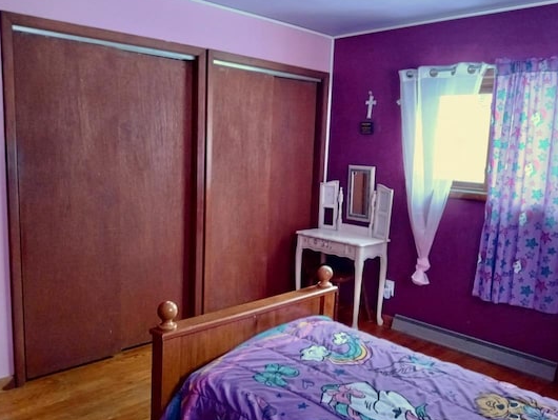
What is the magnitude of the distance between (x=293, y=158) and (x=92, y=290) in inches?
72.0

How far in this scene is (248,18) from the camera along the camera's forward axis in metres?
3.51

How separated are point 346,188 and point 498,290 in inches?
54.8

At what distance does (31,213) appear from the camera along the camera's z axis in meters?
2.70

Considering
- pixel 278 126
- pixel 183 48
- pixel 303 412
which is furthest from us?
pixel 278 126

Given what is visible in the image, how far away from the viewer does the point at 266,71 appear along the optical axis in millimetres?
3702

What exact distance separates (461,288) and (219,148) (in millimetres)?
1920

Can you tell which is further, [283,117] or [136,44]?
[283,117]

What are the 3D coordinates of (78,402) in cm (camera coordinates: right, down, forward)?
(-103, 99, 258)

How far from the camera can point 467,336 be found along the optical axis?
3469 millimetres

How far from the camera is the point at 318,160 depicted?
13.7 feet

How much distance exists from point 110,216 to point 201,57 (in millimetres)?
1166

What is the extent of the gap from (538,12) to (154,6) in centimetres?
227

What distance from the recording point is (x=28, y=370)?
2.77 metres

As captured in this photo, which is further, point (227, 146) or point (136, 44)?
point (227, 146)

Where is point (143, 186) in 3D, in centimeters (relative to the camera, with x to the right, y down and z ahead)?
(-84, -14, 316)

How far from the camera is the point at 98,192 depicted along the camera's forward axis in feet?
9.70

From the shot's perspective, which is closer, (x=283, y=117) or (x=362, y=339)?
(x=362, y=339)

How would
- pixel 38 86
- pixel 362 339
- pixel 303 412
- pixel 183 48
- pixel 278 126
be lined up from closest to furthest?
1. pixel 303 412
2. pixel 362 339
3. pixel 38 86
4. pixel 183 48
5. pixel 278 126

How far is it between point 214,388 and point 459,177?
2393 millimetres

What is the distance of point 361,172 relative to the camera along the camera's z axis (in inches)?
157

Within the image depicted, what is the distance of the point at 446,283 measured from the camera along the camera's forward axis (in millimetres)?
3566

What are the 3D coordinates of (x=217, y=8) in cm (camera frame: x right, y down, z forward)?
(-40, -130, 332)
